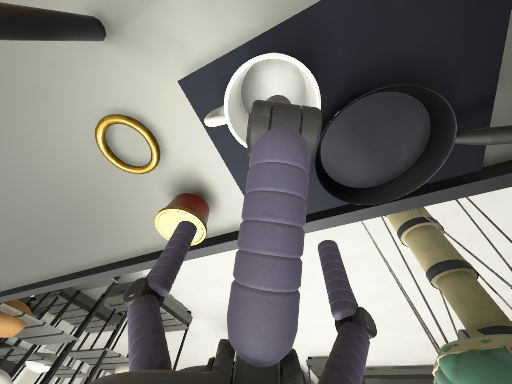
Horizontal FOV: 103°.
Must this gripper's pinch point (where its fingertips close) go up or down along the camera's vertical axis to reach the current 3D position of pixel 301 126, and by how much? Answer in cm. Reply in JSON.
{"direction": "up", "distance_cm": 2.2}

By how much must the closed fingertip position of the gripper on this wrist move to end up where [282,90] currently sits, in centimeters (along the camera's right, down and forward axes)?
(3.2, -14.5, 14.7)

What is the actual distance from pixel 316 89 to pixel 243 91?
4.73 inches

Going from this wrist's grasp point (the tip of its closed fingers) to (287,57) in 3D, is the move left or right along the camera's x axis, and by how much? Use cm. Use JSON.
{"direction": "right", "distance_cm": 2.4}

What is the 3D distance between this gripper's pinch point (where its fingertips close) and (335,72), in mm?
233

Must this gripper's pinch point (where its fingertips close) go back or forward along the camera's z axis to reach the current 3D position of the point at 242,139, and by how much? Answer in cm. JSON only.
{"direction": "forward", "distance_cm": 10.7}

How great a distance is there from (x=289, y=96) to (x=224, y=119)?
0.106m

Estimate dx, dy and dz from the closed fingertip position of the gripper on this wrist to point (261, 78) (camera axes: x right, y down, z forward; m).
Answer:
(0.003, -0.158, 0.141)

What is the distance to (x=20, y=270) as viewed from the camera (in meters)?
0.702

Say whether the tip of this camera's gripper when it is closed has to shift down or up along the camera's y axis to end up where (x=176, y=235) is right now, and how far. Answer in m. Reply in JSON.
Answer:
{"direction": "down", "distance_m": 0.020}

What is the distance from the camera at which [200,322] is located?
9.832 ft

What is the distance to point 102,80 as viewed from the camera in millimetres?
322

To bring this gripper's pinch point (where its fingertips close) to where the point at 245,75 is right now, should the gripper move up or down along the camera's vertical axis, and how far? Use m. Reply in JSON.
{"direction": "up", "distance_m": 0.161}

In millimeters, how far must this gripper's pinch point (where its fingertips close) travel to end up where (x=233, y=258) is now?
2026

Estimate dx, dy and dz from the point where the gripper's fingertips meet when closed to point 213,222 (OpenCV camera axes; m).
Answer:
(-0.104, 0.064, 0.355)

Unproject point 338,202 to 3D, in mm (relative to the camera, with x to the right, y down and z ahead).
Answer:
(155, 20, 386)

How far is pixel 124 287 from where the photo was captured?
2.345 metres

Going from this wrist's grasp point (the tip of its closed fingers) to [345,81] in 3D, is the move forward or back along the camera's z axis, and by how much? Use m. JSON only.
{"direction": "forward", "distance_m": 0.140}

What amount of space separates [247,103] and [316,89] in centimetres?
12.0

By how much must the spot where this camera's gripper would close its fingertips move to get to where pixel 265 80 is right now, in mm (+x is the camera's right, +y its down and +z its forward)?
(9, -156, 142)
